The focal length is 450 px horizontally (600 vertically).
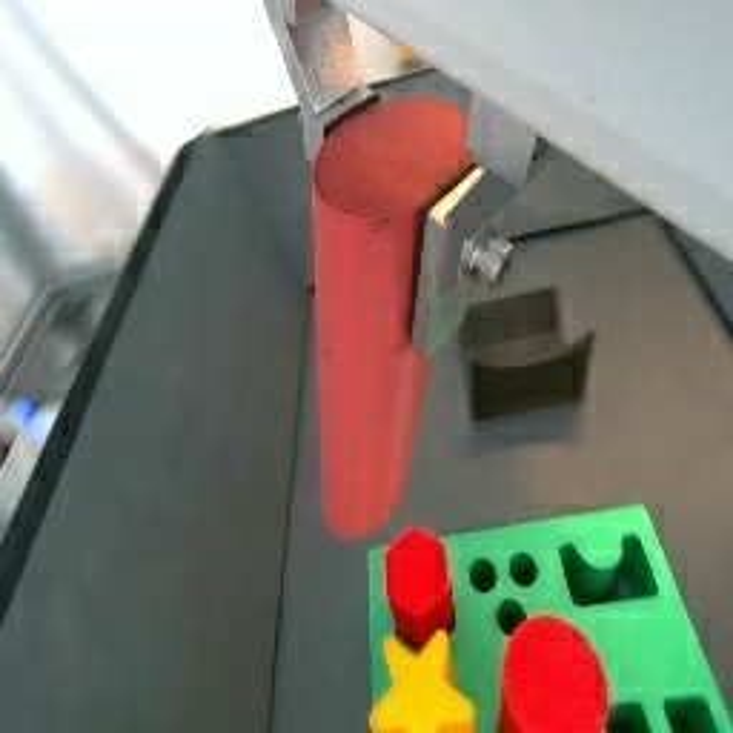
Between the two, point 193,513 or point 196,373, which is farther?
point 196,373

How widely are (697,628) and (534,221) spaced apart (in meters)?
0.420

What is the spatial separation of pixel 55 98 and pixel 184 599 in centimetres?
73.6

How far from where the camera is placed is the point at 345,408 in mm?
161

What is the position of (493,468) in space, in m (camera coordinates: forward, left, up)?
(0.465, -0.141, -0.077)

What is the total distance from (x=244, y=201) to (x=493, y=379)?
0.417 metres

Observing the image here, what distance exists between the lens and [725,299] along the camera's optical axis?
0.498 m

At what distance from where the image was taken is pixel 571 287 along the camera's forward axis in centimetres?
57.2

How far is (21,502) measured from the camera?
376 millimetres

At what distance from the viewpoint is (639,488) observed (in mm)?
419

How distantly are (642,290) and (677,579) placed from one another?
27.9cm

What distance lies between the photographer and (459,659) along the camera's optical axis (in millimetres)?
332

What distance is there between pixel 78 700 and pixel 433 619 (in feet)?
0.819

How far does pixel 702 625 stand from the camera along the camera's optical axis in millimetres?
352

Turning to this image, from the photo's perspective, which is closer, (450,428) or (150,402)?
(150,402)

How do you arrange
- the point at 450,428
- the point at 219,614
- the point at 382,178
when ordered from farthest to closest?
the point at 450,428 → the point at 219,614 → the point at 382,178

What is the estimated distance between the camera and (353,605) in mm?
422

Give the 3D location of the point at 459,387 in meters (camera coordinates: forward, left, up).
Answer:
(0.527, -0.119, -0.016)

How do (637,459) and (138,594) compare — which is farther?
(637,459)

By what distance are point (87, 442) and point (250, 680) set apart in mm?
208

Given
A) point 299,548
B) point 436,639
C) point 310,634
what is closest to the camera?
point 436,639

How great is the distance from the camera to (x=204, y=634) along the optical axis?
0.376m

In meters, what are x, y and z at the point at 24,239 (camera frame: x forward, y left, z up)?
(0.894, 0.673, 0.198)
